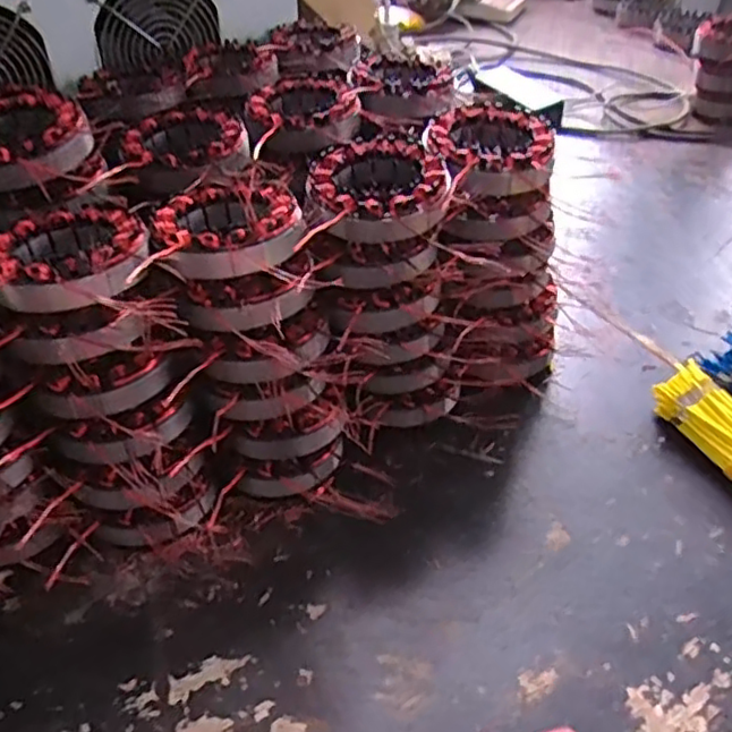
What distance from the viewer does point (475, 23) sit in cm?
132.8

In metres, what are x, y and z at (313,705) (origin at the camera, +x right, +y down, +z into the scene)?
(-0.028, 0.178, 0.381)

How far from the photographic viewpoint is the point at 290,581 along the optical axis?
44.2cm

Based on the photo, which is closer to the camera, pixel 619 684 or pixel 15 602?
pixel 619 684

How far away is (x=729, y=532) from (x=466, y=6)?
1.165m

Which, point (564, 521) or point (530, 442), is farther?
point (530, 442)

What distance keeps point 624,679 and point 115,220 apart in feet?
1.245

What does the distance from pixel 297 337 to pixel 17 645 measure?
0.236 metres

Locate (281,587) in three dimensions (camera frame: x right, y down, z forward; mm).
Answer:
(-51, 134, 440)

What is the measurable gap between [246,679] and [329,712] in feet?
0.162

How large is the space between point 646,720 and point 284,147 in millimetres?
433

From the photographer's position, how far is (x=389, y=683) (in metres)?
0.391

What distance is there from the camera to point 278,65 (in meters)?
0.657

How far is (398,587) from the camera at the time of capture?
1.435 ft

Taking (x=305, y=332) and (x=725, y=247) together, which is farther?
(x=725, y=247)

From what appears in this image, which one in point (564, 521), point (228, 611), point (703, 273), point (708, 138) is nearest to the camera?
point (228, 611)

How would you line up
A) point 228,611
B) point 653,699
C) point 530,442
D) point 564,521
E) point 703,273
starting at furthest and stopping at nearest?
1. point 703,273
2. point 530,442
3. point 564,521
4. point 228,611
5. point 653,699

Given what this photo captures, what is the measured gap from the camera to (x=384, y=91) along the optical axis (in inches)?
22.13

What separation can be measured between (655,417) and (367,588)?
0.256m

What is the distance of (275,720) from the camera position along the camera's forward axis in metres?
0.375

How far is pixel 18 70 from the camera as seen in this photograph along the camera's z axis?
60.6 centimetres

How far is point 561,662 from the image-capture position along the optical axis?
15.60 inches

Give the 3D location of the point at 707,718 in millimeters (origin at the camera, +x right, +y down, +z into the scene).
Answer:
(173, 179, 368)
